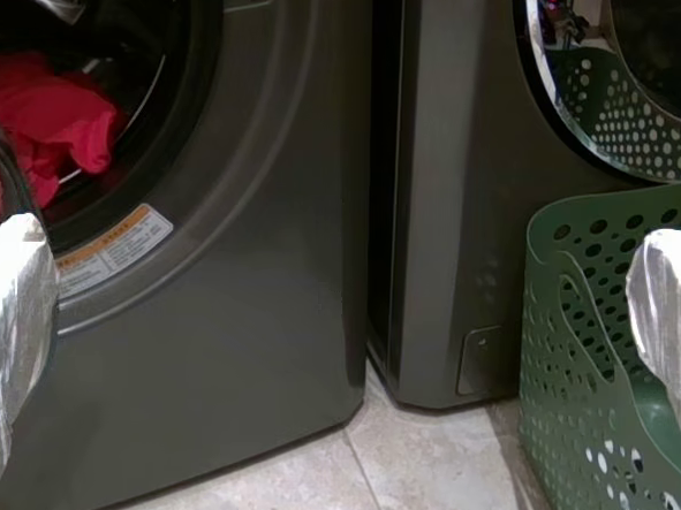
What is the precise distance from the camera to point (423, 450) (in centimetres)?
90.2

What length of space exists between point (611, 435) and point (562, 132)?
10.79 inches

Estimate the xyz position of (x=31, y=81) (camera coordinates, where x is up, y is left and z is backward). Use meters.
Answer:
(0.163, 0.291, -0.690)

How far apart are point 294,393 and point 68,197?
0.324 metres

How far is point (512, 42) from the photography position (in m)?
0.646

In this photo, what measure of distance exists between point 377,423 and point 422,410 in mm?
60

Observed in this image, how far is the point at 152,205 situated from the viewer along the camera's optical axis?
0.659 m

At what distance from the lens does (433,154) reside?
2.327 ft

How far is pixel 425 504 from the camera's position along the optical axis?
84.3 centimetres

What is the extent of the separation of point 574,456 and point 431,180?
0.291 metres

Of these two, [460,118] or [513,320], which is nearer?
[460,118]

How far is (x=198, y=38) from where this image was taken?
1.975 feet

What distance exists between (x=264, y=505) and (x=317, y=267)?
0.295 metres

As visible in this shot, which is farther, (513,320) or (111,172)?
(513,320)

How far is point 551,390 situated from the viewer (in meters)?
0.731

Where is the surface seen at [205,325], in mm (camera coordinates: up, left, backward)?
(-68, 133, -719)

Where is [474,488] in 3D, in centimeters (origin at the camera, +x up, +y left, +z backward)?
(-26.7, -14.9, -85.9)

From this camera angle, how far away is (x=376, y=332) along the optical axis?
0.945 m

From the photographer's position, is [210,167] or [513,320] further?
[513,320]

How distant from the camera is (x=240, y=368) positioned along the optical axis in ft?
2.533

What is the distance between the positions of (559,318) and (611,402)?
0.310 feet
